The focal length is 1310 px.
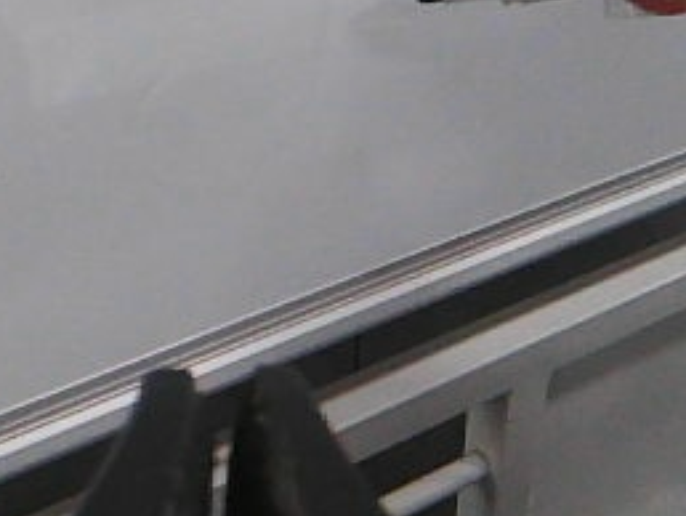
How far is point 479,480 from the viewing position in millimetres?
506

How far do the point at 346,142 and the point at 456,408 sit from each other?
125 millimetres

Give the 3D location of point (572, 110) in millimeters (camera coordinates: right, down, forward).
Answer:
(74, -48, 429)

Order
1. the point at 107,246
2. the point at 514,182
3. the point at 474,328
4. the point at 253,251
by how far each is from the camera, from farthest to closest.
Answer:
the point at 474,328, the point at 514,182, the point at 253,251, the point at 107,246

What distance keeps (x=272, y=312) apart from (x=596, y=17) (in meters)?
0.138

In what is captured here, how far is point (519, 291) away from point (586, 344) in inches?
1.54

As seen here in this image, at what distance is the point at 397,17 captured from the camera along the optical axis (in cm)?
36.0

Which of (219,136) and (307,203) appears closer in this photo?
(219,136)

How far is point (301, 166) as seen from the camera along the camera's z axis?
36.6cm

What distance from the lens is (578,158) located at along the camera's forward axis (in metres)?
0.443

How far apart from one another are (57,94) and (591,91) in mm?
195

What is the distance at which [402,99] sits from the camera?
37.7 cm

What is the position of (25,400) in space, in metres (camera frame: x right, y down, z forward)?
(-0.083, 0.037, 0.346)

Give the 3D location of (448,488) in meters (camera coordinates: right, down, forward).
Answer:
(0.037, 0.081, 0.493)

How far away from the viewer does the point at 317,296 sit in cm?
39.7

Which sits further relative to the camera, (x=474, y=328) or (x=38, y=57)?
(x=474, y=328)

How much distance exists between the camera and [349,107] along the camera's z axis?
1.200ft

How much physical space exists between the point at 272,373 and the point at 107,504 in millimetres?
27

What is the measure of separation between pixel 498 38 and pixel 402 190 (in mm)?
53

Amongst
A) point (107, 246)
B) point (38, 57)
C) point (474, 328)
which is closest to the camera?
point (38, 57)

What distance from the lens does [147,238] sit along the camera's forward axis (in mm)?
344

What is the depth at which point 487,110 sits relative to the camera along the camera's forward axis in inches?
15.86

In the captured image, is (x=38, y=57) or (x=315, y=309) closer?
(x=38, y=57)
